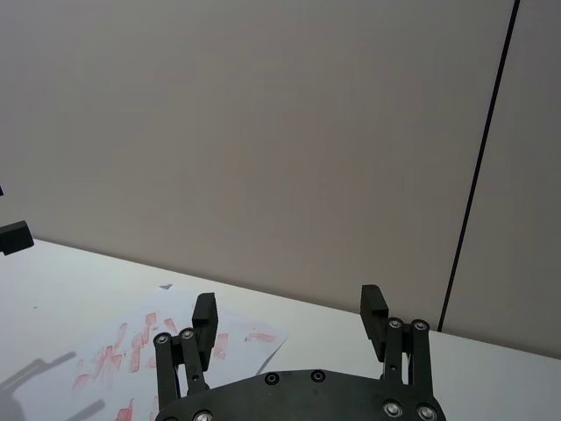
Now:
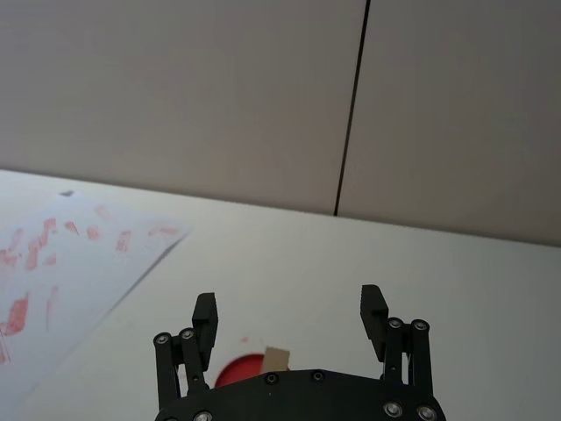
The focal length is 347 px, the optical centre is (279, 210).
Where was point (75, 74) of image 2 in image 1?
[191, 179]
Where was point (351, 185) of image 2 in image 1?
[462, 300]
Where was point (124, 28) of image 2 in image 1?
[241, 142]
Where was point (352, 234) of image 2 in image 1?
[467, 357]
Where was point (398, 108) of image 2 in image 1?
[522, 224]
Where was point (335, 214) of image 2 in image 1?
[439, 329]
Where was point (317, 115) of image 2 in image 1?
[428, 227]
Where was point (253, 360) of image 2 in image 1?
out of view
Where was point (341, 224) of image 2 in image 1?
[451, 343]
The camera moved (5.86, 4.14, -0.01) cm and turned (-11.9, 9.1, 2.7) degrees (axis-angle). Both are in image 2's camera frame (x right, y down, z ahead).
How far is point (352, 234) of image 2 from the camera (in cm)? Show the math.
Match in image 1: (467, 357)
Lens distortion: small
Without the rotation = (467, 357) rotated by (11.9, -9.1, -2.7) degrees = (397, 264)
Disparity in x = 397 - 352 = 45 px
Pixels from centre = 397 - 279 = 118 px
Depth = (focal length * move right - pixels from centre * move ahead) / disparity = (347 * 5.86 - 118 * (-0.01)) / 45 = (2033.42 - (-1.18)) / 45 = 2034.6 / 45 = 45.2 cm
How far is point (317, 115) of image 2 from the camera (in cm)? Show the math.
Match in image 1: (428, 227)
Lens distortion: small
Without the rotation = (428, 227) rotated by (11.9, -9.1, -2.7) degrees = (367, 150)
Disparity in x = 367 - 317 = 50 px
Pixels from centre = 367 - 279 = 88 px
Depth = (focal length * move right - pixels from centre * move ahead) / disparity = (347 * 5.86 - 88 * (-0.01)) / 50 = (2033.42 - (-0.88)) / 50 = 2034.3 / 50 = 40.7 cm
